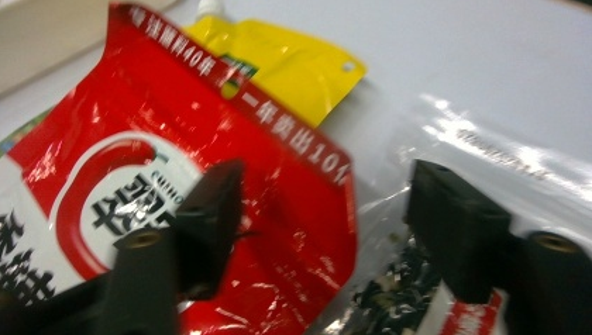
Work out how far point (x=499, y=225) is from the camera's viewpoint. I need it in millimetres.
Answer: About 67 mm
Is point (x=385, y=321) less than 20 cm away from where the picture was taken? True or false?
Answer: True
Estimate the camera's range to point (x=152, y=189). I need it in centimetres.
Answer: About 12.5 cm
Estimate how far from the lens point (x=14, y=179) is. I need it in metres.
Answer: About 0.141 m
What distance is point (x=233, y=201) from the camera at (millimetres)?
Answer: About 81 mm
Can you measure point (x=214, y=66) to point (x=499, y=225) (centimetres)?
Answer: About 11.1 cm
